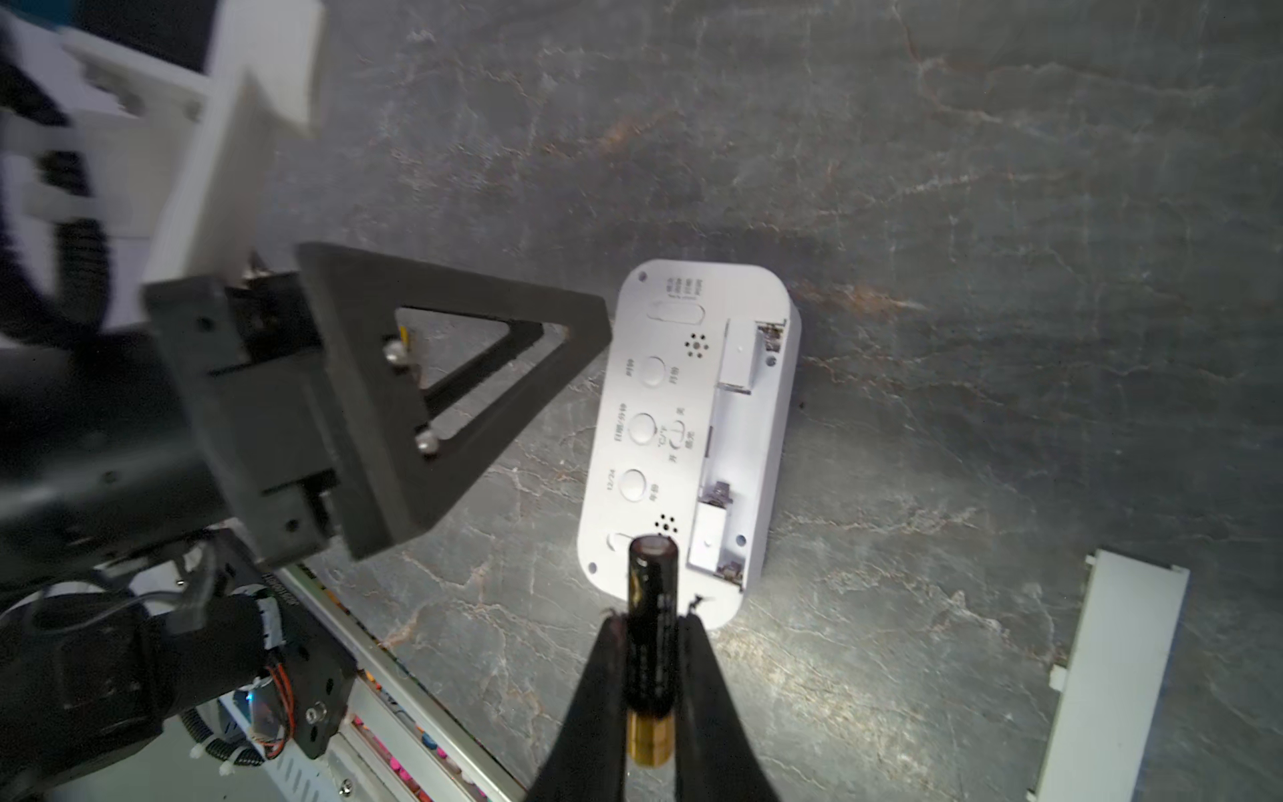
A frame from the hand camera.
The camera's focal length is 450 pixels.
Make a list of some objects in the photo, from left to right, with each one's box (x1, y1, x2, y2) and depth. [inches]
white plastic electronic device: [577, 260, 801, 628], 7.2 in
white plastic battery cover: [1028, 550, 1189, 802], 6.4 in

